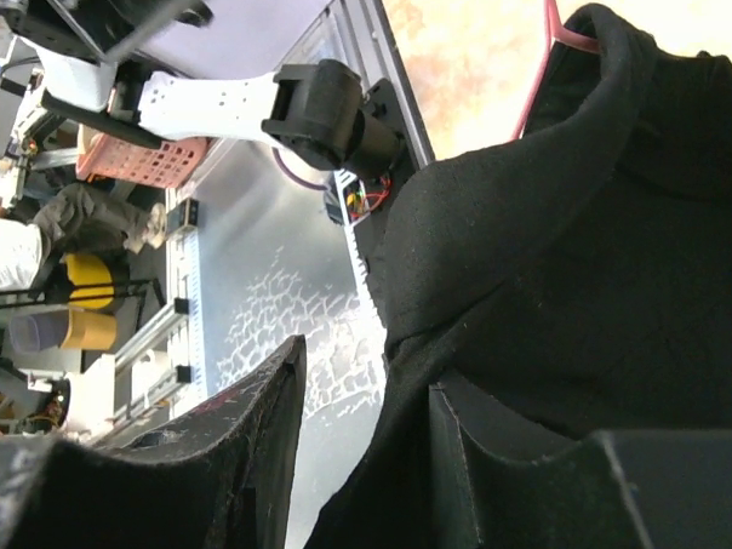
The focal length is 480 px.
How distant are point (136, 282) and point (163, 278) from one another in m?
0.370

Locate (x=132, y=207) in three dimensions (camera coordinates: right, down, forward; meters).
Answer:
(-1.490, -0.426, 3.038)

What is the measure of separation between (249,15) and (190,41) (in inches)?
3.78

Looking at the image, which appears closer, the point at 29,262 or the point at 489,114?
the point at 489,114

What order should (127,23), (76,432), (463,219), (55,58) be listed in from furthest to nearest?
(76,432)
(55,58)
(127,23)
(463,219)

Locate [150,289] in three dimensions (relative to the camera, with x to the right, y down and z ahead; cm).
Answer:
(-141.0, 9.6, 311.7)

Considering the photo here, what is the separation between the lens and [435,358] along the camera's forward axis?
108 millimetres

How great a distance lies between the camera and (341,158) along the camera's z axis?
1.472 feet

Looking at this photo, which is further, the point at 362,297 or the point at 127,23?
the point at 362,297

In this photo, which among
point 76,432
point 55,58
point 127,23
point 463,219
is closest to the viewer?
point 463,219

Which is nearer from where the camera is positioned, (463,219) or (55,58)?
(463,219)

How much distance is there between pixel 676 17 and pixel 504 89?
139 mm

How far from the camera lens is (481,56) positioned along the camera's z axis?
0.469m

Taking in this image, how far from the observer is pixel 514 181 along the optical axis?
10.6 cm

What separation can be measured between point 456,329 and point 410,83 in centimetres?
48.4

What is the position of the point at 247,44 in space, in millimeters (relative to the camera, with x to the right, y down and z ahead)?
(-179, -348, 719)

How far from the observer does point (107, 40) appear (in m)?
0.187

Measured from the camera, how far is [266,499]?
82 millimetres

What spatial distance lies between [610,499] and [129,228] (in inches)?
134.58

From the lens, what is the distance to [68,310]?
3226 mm

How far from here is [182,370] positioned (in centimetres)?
74.9

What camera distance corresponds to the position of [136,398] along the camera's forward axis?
33.58 inches

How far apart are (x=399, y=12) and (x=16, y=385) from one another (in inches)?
36.45
